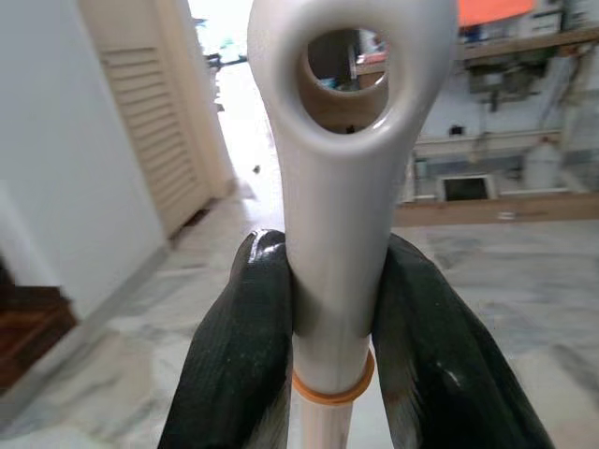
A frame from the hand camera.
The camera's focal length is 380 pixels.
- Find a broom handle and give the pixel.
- column 337, row 214
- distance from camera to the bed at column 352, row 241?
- Not visible.
